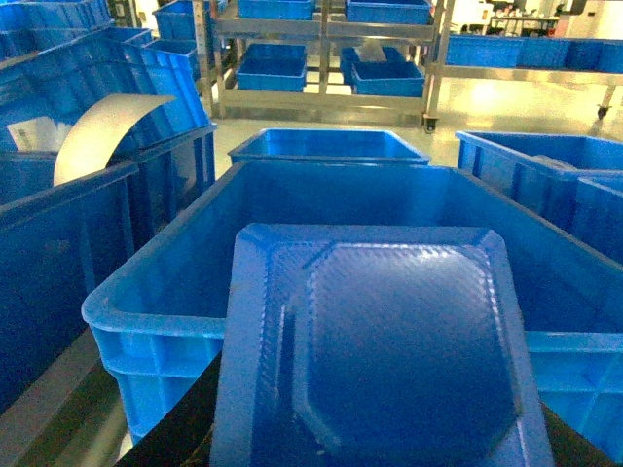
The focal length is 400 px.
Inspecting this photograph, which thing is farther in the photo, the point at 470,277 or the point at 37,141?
the point at 37,141

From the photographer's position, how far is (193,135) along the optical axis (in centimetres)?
79.0

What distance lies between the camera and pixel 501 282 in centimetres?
6.7

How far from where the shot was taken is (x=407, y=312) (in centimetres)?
6.5

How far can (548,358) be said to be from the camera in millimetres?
183

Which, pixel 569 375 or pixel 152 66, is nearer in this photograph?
pixel 569 375

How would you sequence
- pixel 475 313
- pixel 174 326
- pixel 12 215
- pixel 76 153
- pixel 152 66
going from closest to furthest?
1. pixel 475 313
2. pixel 174 326
3. pixel 12 215
4. pixel 76 153
5. pixel 152 66

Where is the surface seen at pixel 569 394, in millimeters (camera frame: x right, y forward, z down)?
(123, 192, 74)

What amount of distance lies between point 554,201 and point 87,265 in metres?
0.622

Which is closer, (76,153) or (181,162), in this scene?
(76,153)

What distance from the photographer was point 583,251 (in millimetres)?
290

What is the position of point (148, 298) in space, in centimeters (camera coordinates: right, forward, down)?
(-10.5, 23.9, 3.3)

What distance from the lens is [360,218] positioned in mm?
597

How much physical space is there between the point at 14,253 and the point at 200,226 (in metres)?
0.156

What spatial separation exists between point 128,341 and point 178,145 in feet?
1.947

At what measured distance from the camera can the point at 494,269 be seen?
6.7cm

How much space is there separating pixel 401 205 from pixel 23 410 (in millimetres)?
488

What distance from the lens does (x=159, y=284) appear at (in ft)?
0.838

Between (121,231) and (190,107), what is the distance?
0.409 m

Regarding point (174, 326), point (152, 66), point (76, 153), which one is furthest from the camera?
point (152, 66)

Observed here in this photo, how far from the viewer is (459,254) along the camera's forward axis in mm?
69

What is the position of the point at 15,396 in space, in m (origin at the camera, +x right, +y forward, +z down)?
(-0.260, 0.333, 0.130)

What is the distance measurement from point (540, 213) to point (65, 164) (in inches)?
26.80
